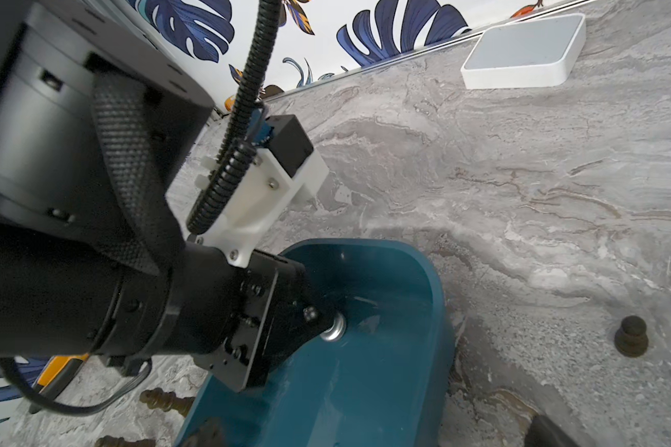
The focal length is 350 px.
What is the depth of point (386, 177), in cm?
37.8
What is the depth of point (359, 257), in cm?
26.2
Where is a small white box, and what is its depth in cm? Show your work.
Location: (524, 53)
Edges: (470, 54), (580, 49)
Span in pixels = √((580 - 470)² + (54 - 49)²) = 110 px
True span ≈ 10.7 cm
Distance = focal length × true span / span in pixels = 350 × 10.7 / 110 = 34.0 cm
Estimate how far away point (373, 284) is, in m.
0.285
